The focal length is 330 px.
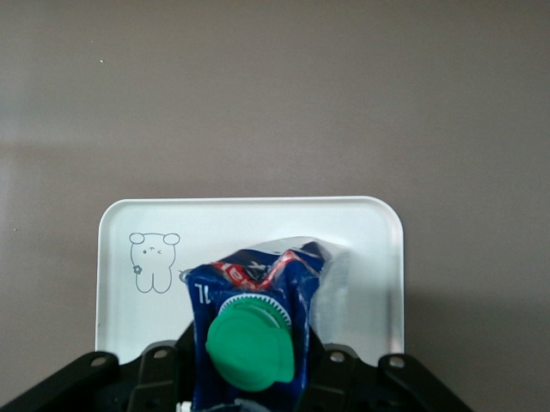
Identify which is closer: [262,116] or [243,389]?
[243,389]

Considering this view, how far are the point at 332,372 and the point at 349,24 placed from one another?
0.322 m

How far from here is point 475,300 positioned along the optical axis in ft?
0.930

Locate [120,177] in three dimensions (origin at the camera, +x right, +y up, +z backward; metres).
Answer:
(-0.175, 0.034, -0.369)

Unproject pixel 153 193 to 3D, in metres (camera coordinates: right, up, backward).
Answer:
(-0.134, 0.015, -0.359)

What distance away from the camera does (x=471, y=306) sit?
28.4 centimetres

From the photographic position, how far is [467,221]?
0.289 m

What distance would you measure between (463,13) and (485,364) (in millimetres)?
311

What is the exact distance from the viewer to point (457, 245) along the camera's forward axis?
0.290 m

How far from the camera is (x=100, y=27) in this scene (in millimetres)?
389

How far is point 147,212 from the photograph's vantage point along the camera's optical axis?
1.166 feet

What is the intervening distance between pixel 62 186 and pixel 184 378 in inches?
13.94

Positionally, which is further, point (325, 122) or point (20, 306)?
point (20, 306)

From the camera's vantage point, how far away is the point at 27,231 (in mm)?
394

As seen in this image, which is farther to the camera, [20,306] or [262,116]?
[20,306]

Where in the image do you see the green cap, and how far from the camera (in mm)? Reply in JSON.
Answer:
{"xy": [251, 348], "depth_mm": 116}

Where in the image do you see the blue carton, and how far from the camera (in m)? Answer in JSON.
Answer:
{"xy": [259, 283], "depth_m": 0.127}

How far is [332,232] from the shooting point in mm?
311

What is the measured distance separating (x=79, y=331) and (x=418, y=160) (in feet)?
1.312
